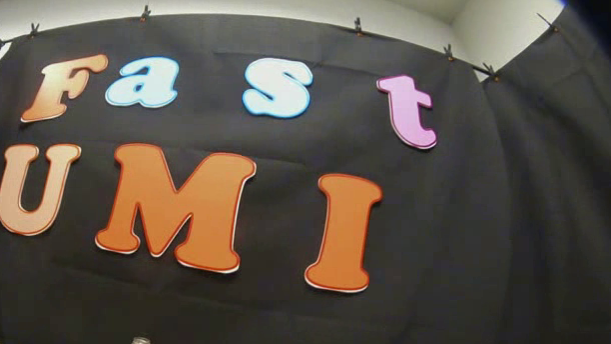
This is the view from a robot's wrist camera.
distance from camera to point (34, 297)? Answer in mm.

About 528 millimetres

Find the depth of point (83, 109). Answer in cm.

About 73.9 centimetres

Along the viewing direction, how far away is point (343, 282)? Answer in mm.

About 688 millimetres

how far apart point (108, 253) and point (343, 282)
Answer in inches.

About 22.0 inches

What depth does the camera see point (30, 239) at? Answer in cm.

About 57.8 centimetres

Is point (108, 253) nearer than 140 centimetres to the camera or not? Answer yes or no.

Yes

